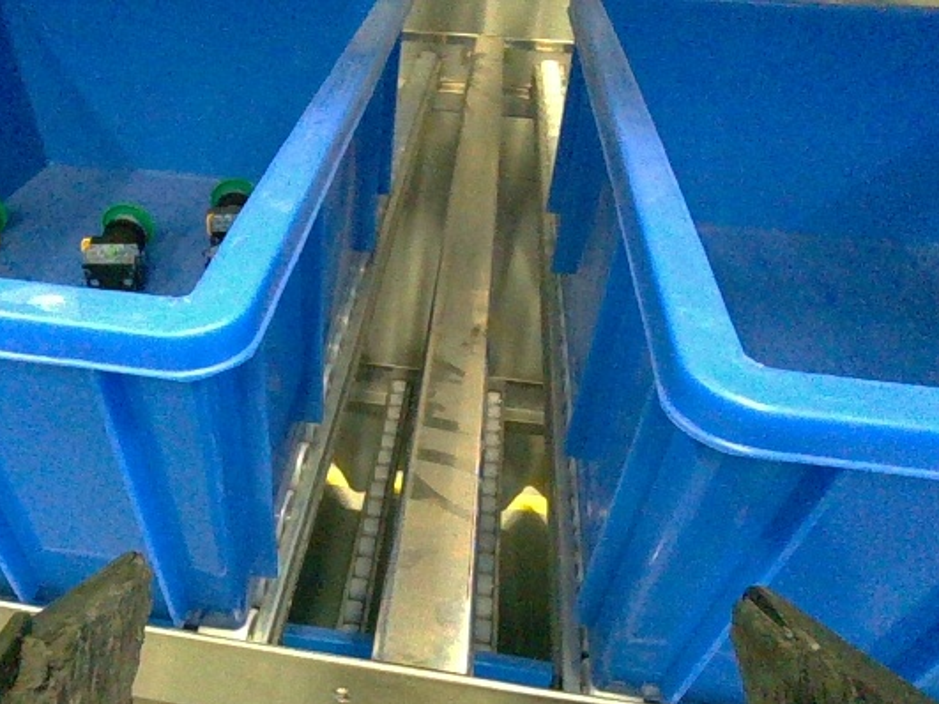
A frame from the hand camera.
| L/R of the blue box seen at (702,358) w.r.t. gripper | right |
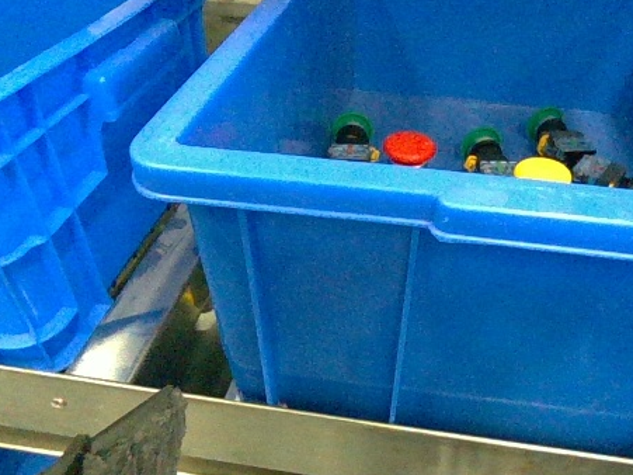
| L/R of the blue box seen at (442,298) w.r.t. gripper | right |
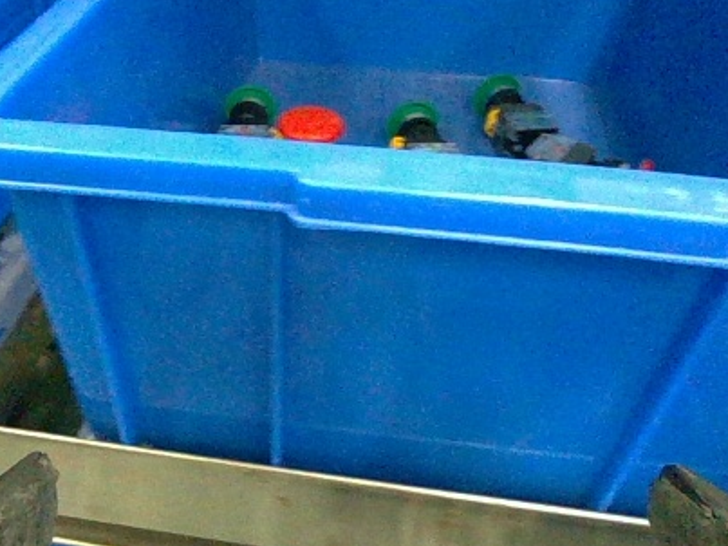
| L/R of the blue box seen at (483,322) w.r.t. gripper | right |
